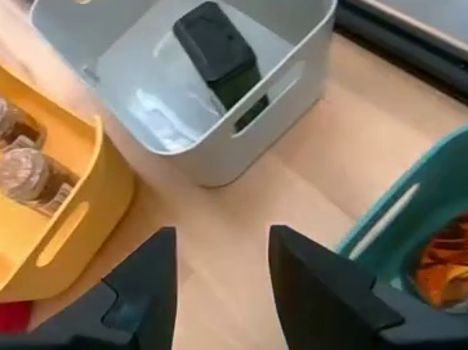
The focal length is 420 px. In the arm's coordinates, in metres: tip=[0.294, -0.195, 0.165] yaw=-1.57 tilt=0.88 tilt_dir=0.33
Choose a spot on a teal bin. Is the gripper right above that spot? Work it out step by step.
Teal bin: at (415, 221)
Where the gripper would land: (300, 321)
Offset right in the picture ~ 0.069 m
Offset up in the picture ~ 0.046 m
Picture right, in the arm's axes = (cos(yaw), sin(yaw)) = (cos(-1.57), sin(-1.57)) = (0.001, -1.000)
Picture up, in the arm's axes = (-sin(yaw), cos(yaw)) = (1.000, 0.001)
Move = offset right * picture right + offset up * picture up = 0.069 * (0.001, -1.000) + 0.046 * (1.000, 0.001) = (0.046, -0.069) m
Target = tip + move = (0.294, -0.195) + (0.046, -0.069) = (0.340, -0.264) m
Length of the move = sqrt(0.046**2 + (-0.069)**2) = 0.083 m
Lined up (within 0.02 m)? 0.083 >= 0.02, so no
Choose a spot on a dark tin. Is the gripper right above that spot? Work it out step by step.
Dark tin: at (214, 53)
Where the gripper would land: (300, 321)
Offset right in the picture ~ -0.020 m
Offset up in the picture ~ 0.133 m
Picture right, in the arm's axes = (cos(yaw), sin(yaw)) = (cos(-1.57), sin(-1.57)) = (0.001, -1.000)
Picture up, in the arm's axes = (-sin(yaw), cos(yaw)) = (1.000, 0.001)
Move = offset right * picture right + offset up * picture up = -0.020 * (0.001, -1.000) + 0.133 * (1.000, 0.001) = (0.133, 0.020) m
Target = tip + move = (0.294, -0.195) + (0.133, 0.020) = (0.427, -0.175) m
Length of the move = sqrt(0.133**2 + 0.020**2) = 0.134 m
Lined up (within 0.02 m)? 0.134 >= 0.02, so no
